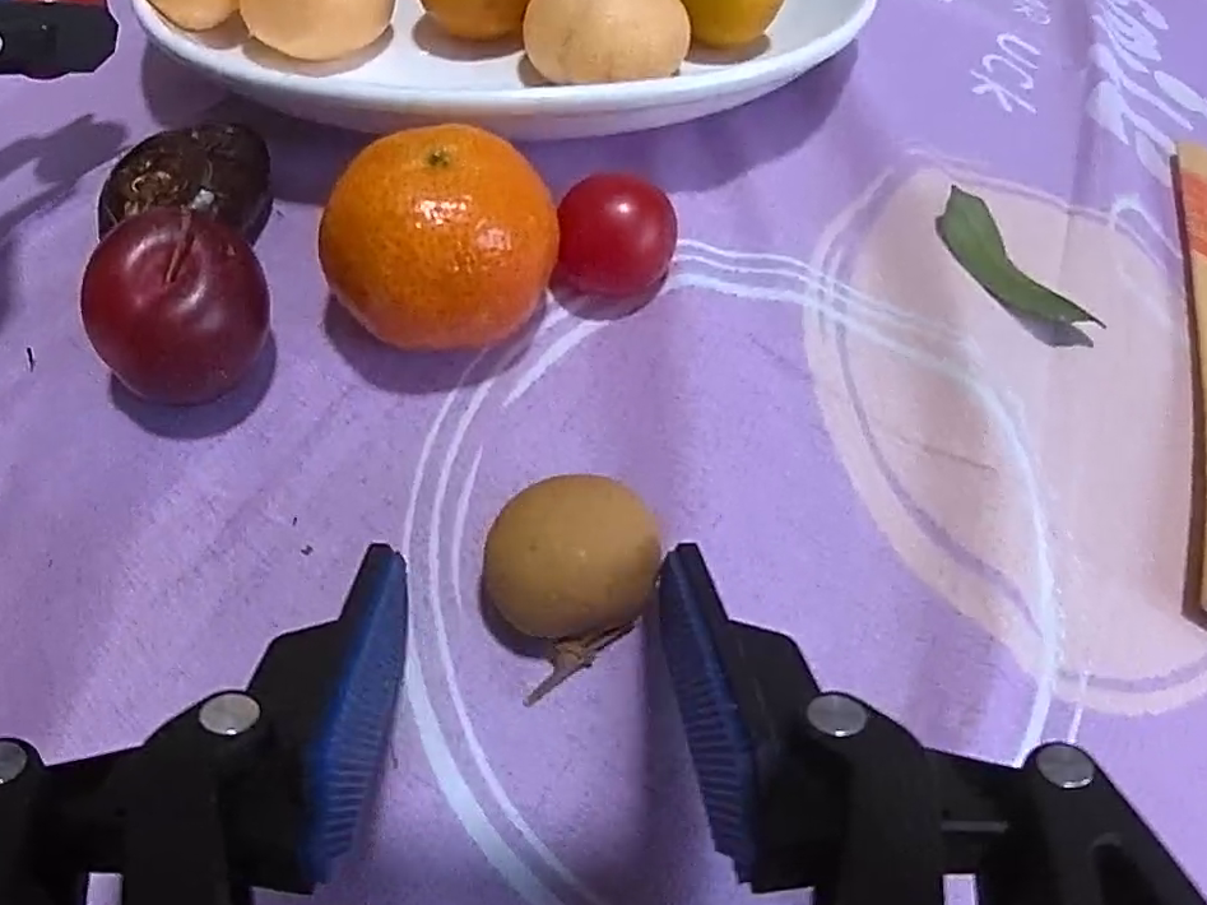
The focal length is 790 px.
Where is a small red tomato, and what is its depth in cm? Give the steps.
Location: (617, 227)
Opposite edges: (614, 297), (620, 174)
Size in the image = √((620 − 614)² + (297 − 174)²) = 123 px
Real size ≈ 2.7 cm
Distance = focal length × real size / size in the image = 790 × 2.7 / 123 = 17.3 cm
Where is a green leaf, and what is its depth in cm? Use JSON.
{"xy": [971, 233], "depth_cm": 18.2}
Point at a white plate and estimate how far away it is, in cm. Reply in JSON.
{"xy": [426, 55], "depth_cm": 22.1}
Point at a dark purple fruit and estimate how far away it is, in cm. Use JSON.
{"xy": [213, 170], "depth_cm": 17.3}
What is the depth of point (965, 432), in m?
0.154
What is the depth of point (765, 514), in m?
0.147
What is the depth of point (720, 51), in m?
0.222
